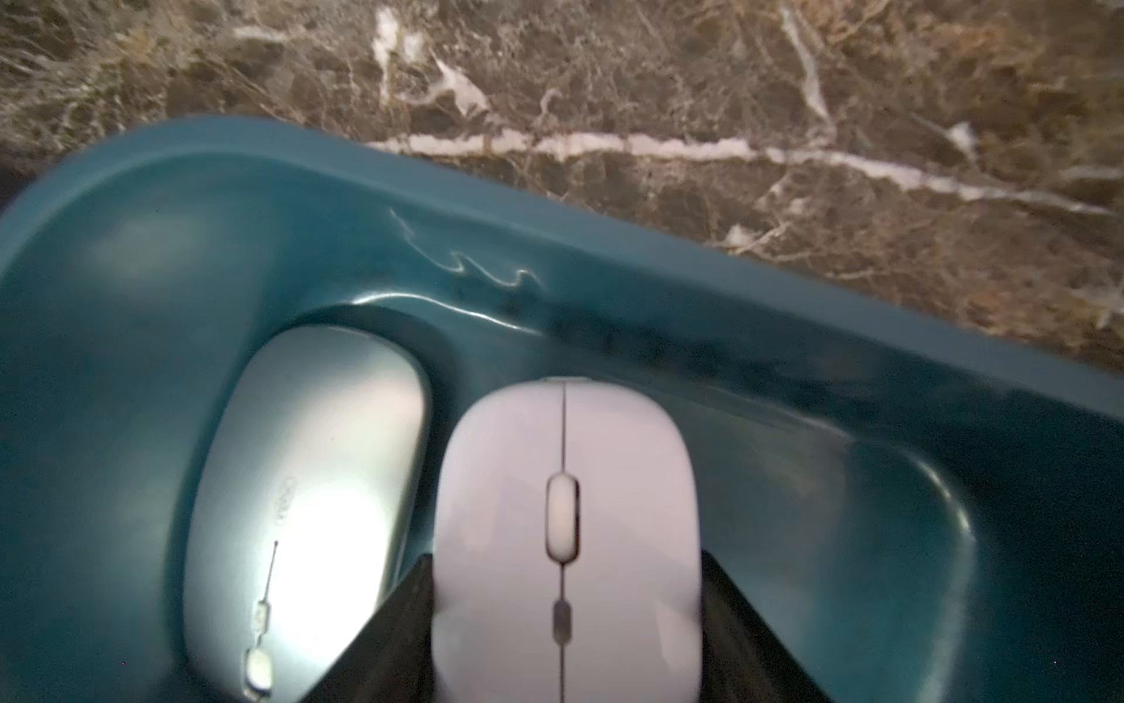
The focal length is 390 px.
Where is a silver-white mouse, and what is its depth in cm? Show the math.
Location: (310, 472)
Edge pixels: (198, 491), (402, 538)
Size in the image = √((402 - 198)² + (538 - 491)²) = 209 px
Physical size ≈ 5.7 cm
Depth = focal length × physical size / size in the image = 390 × 5.7 / 209 = 10.6 cm
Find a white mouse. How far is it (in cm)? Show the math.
Location: (568, 562)
Edge pixels: (434, 541), (699, 541)
Size in the image = 699 - 434 = 265 px
Physical size ≈ 5.2 cm
Depth = focal length × physical size / size in the image = 390 × 5.2 / 265 = 7.7 cm
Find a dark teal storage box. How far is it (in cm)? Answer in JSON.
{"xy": [907, 455], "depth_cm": 11.9}
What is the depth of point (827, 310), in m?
0.057
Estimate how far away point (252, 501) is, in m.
0.104
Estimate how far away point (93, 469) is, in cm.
8.5
